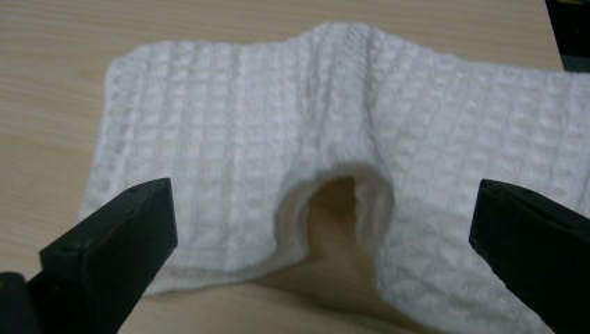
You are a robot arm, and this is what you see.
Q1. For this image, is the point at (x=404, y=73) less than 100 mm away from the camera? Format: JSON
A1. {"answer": false}

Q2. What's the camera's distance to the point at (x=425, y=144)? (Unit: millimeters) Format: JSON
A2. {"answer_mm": 159}

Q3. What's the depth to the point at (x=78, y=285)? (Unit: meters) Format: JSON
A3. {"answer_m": 0.053}

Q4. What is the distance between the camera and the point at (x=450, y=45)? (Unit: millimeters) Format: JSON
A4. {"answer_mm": 202}

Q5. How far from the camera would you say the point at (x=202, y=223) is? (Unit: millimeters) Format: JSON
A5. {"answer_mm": 140}

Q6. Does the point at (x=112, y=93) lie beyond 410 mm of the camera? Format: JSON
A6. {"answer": false}

